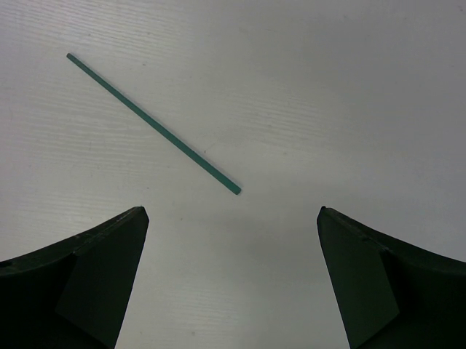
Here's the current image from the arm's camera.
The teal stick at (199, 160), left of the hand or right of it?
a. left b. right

a

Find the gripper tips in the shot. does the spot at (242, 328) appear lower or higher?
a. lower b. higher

a

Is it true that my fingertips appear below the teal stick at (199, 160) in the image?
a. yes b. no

a

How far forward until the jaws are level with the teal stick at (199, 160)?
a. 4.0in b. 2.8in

a

